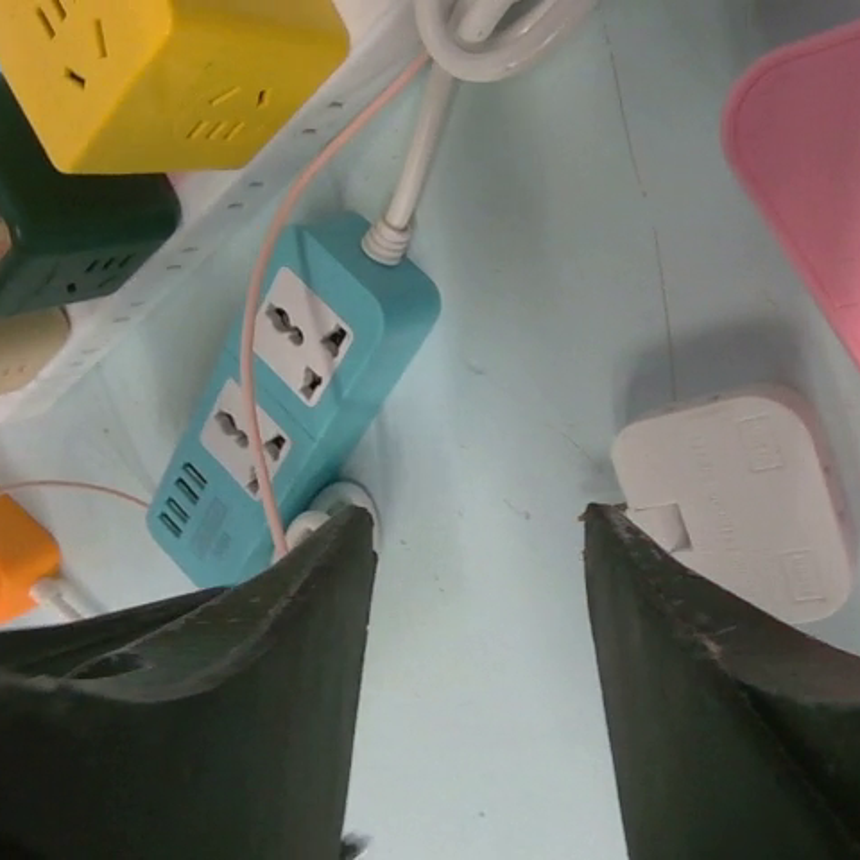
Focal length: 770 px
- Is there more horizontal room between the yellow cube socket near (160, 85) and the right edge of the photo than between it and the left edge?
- Yes.
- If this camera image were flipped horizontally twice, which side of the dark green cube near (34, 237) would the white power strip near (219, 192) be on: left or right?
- Right.
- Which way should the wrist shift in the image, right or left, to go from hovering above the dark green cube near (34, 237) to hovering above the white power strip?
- Right.
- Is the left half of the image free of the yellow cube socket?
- No.
